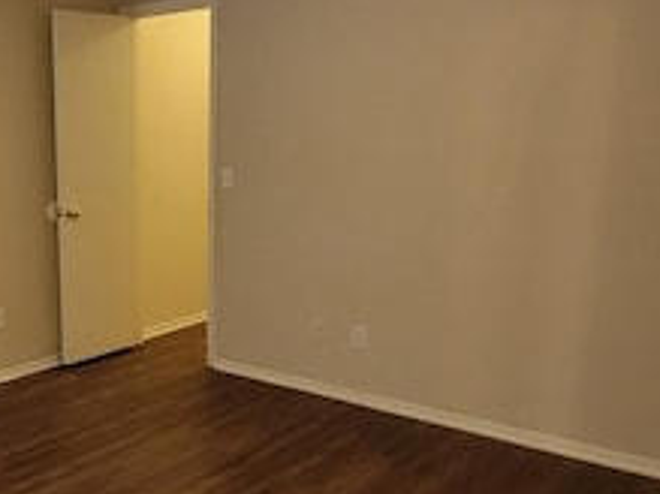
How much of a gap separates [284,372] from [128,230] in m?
1.34

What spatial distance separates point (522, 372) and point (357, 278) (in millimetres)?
865

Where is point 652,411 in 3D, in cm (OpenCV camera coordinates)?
(121, 68, 369)

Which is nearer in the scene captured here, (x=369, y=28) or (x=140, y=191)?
(x=369, y=28)

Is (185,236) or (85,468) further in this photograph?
(185,236)

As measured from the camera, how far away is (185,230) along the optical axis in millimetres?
5569

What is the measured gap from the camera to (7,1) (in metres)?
3.99

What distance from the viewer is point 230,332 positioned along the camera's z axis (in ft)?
15.1

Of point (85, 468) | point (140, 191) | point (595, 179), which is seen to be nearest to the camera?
point (85, 468)

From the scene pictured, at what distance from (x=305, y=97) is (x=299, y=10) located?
436 millimetres

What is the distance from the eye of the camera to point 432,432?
13.0 ft

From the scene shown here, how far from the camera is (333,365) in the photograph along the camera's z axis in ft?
14.2

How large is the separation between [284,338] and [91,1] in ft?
7.55

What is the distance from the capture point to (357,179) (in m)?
4.16

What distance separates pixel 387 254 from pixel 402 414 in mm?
796

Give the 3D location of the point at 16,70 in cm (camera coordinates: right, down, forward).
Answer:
(-170, -99, 408)

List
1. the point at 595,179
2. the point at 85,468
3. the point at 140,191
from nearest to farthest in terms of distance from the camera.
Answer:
the point at 85,468, the point at 595,179, the point at 140,191

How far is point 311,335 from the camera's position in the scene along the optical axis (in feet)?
14.4

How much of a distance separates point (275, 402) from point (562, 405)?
128 cm

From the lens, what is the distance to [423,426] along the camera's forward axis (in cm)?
402

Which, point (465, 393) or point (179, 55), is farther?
point (179, 55)

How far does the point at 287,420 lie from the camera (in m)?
3.91

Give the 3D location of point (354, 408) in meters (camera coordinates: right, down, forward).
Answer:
(0.09, 0.83, 4.19)
